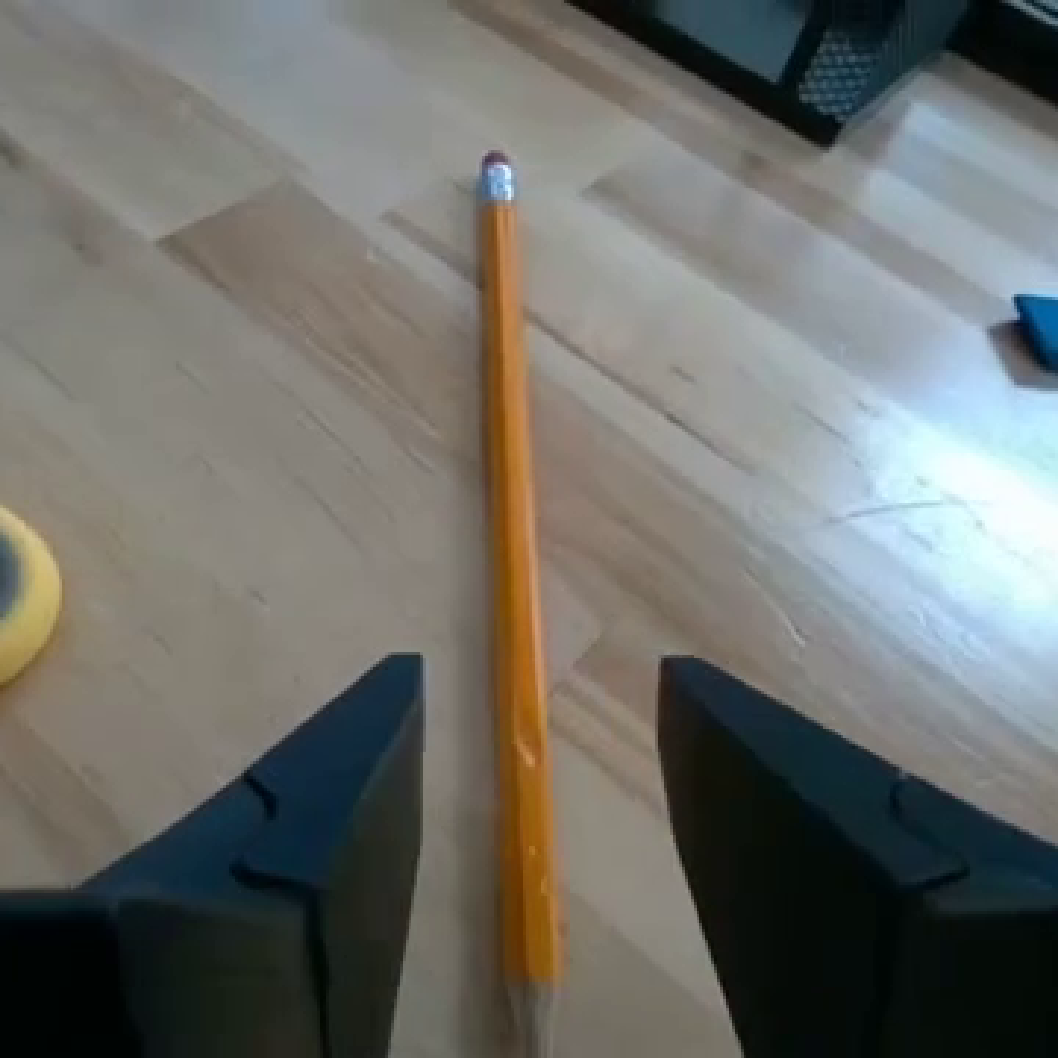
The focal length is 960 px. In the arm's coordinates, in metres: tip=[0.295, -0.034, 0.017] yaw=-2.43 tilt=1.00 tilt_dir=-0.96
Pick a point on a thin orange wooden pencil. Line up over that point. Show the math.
Thin orange wooden pencil: pixel (506, 530)
Spot straight below the gripper: (502, 796)
Error right in the picture ≈ 0.002 m
Error up in the picture ≈ 0.047 m
Picture right, in the arm's axes = (cos(yaw), sin(yaw)) = (cos(-2.43), sin(-2.43)) = (-0.757, -0.653)
Picture up, in the arm's axes = (-sin(yaw), cos(yaw)) = (0.653, -0.757)
Move = error right * picture right + error up * picture up = 0.002 * (-0.757, -0.653) + 0.047 * (0.653, -0.757) = (0.029, -0.037) m
Target = tip + move = (0.295, -0.034) + (0.029, -0.037) = (0.324, -0.071) m
Length of the move = sqrt(0.029^2 + (-0.037)^2) = 0.047 m
Lined up before the move (within 0.02 m)? 0.047 >= 0.02, so no
